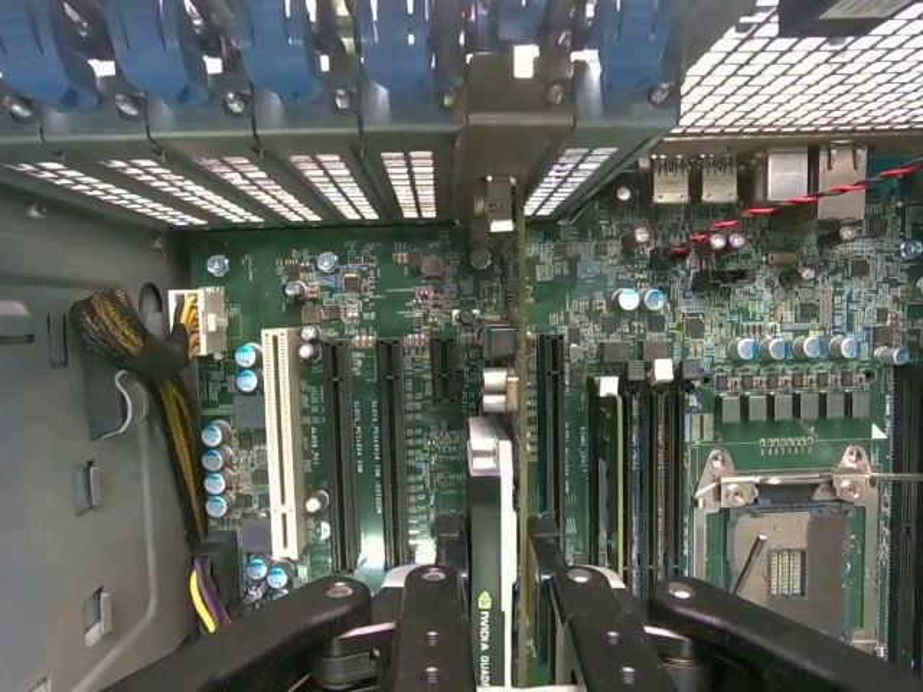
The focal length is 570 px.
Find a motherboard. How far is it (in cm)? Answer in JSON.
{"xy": [707, 436], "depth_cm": 22.3}
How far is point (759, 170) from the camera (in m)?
0.197
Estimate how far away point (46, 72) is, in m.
0.096
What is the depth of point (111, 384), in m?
0.169
